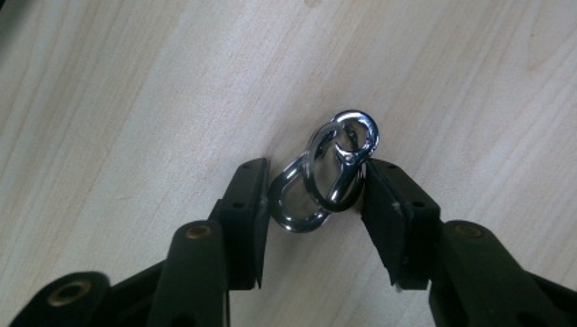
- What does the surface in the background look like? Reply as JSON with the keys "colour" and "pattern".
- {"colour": "pale beige", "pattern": "wood grain"}
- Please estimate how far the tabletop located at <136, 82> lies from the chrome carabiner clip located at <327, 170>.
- 3.0 inches
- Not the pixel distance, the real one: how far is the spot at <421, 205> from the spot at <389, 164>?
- 0.9 inches
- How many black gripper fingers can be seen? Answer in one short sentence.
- There are two black gripper fingers.
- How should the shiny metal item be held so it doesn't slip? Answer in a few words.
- Grip firmly from both sides.
